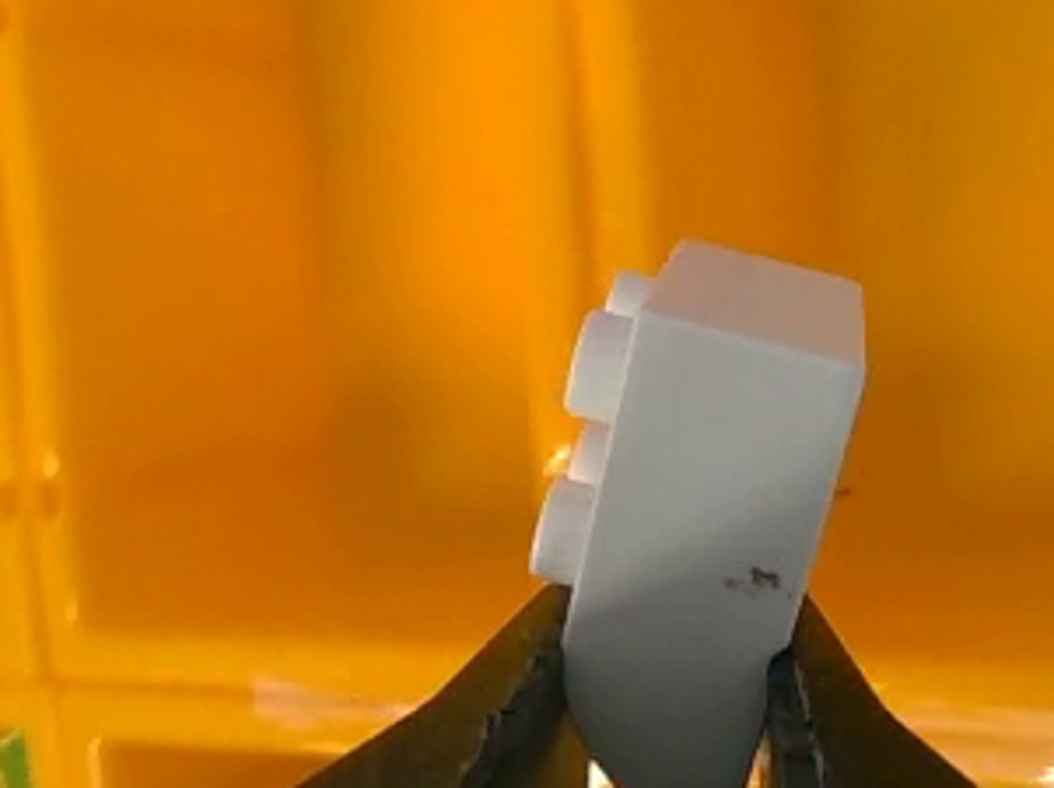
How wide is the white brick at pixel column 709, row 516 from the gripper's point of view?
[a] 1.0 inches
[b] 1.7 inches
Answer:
a
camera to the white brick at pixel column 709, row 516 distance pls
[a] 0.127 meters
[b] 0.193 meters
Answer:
a
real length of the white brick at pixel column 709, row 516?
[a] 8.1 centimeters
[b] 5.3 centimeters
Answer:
b
